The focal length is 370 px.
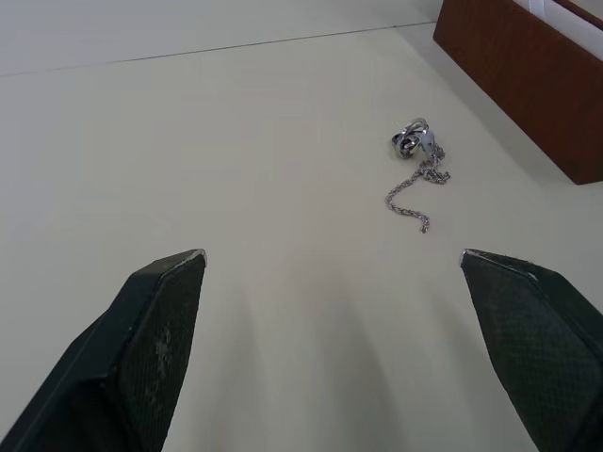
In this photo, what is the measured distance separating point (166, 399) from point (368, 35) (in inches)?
12.15

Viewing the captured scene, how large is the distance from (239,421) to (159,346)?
6.5 centimetres

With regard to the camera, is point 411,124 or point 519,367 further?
point 411,124

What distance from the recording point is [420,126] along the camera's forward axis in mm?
200

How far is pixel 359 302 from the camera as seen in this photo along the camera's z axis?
14.8 cm

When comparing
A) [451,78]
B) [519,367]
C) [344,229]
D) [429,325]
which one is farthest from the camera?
[451,78]

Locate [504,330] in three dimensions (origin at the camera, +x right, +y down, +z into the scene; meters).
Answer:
(0.044, 0.023, 0.080)

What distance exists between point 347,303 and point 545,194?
124mm

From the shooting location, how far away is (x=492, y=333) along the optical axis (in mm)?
85

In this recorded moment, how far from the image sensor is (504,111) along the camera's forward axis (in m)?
0.23

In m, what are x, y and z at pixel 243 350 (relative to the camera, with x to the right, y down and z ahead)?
(-0.021, 0.045, 0.134)

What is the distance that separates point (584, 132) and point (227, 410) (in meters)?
0.21

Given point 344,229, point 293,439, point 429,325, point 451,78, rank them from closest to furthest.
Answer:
point 293,439 → point 429,325 → point 344,229 → point 451,78

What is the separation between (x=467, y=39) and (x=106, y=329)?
28.3 centimetres

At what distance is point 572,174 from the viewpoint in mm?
193

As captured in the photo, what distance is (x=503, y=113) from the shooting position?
0.23 metres

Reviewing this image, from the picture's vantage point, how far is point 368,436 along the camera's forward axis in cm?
11.9

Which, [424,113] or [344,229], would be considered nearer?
[344,229]

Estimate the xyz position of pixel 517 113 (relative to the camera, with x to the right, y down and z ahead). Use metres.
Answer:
(0.132, -0.068, 0.223)

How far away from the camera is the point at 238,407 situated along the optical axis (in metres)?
0.12

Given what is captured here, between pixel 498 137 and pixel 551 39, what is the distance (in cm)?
5.5

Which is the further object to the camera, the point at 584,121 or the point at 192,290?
the point at 584,121

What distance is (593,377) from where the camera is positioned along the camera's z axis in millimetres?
57
